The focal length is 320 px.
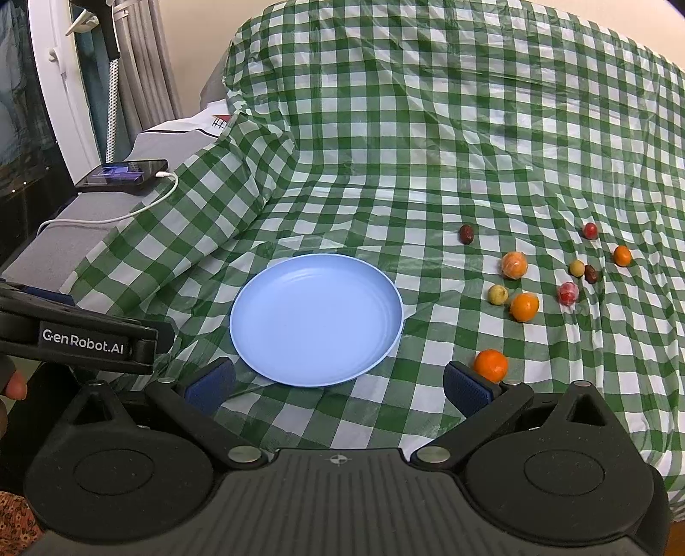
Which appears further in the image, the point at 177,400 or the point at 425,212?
the point at 425,212

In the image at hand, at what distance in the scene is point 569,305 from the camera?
36.1 cm

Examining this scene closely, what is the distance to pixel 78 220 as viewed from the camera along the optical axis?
0.29 meters

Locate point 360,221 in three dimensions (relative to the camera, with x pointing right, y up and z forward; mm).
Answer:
(33, 108, 525)

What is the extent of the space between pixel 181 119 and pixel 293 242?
0.35 metres

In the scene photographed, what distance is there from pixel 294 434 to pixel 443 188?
0.52 meters

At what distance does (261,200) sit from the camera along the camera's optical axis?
55.4cm

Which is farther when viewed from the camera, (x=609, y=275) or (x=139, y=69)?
(x=139, y=69)

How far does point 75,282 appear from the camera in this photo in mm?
259

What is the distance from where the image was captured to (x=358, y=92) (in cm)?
58.9

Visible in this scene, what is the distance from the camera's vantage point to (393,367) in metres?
0.33

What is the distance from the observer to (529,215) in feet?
1.67

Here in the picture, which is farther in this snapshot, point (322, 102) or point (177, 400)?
point (322, 102)

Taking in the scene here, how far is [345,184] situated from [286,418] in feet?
1.55

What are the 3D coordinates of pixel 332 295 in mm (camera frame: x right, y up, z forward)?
(-11, -12, 405)

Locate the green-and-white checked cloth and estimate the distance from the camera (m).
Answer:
(428, 141), 0.590 m

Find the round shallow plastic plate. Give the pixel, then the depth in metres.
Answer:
(315, 319), 0.379 metres

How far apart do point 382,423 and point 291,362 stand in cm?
11.7

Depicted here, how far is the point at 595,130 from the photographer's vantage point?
0.47 m
